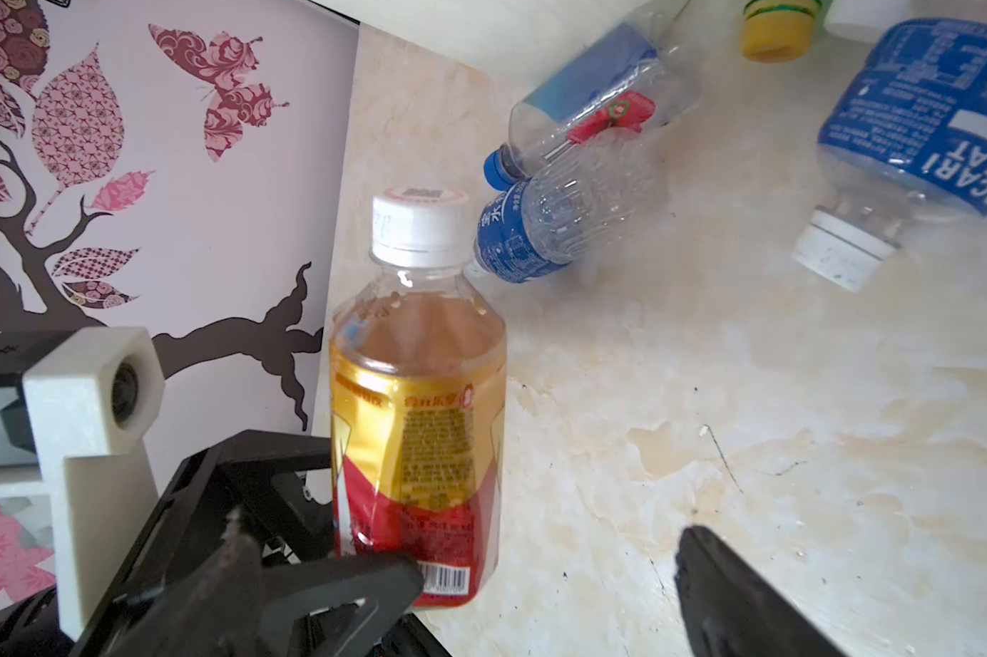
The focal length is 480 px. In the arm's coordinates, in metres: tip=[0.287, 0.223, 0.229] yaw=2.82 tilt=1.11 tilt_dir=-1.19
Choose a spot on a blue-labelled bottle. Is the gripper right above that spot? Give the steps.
Blue-labelled bottle: pixel (952, 113)
Spot straight below the gripper: (832, 482)
Error right in the image ≈ 0.074 m
Error up in the image ≈ 0.116 m
Image right, in the arm's axes = (cos(yaw), sin(yaw)) = (cos(2.82), sin(2.82)) = (-0.949, 0.316)
Image up, in the arm's axes = (-sin(yaw), cos(yaw)) = (-0.316, -0.949)
Move = error right × image right + error up × image up = 0.074 × (-0.949, 0.316) + 0.116 × (-0.316, -0.949) = (-0.107, -0.087) m
Target = tip + move = (0.287, 0.223) + (-0.107, -0.087) = (0.180, 0.136) m
Length of the move = √((-0.107)² + (-0.087)²) = 0.138 m
Lined up (within 0.02 m)? 0.138 ≥ 0.02, so no
